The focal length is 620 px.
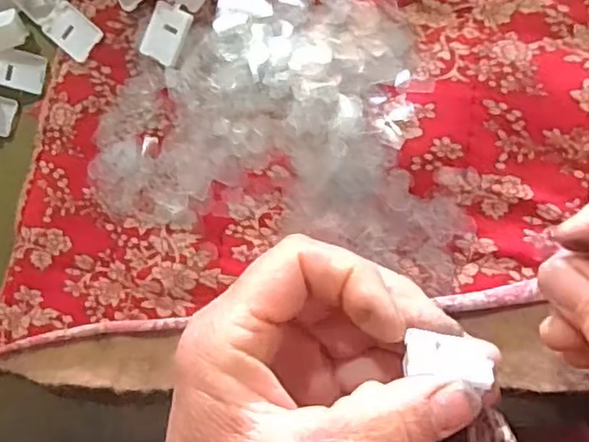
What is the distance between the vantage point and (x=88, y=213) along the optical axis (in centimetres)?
29.8

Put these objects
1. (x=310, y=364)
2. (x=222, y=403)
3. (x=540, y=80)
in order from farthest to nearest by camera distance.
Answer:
(x=540, y=80) → (x=310, y=364) → (x=222, y=403)

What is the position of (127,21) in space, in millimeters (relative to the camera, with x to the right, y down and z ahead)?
(-83, -99, 304)

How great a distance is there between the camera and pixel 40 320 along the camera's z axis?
0.963 ft

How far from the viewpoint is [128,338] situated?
0.960 ft

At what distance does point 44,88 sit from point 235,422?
203 millimetres

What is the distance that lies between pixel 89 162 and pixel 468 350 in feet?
0.641

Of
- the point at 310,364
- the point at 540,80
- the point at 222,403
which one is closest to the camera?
the point at 222,403

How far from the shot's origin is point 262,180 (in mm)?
290

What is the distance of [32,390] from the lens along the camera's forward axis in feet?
1.000

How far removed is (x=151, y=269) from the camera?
11.51 inches

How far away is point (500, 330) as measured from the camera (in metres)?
0.275

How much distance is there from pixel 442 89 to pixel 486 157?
3.6cm

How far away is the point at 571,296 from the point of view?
0.709 feet

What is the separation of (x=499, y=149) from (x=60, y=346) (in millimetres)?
222

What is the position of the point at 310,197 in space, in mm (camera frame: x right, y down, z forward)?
(7, -11, 285)

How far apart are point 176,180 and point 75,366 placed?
101 mm

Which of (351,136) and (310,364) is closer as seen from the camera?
(310,364)

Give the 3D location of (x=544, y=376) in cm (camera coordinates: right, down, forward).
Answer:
(10.6, 6.6, 27.2)

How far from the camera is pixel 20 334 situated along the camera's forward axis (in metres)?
0.294

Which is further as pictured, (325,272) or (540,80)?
(540,80)

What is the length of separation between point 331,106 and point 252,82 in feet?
0.131
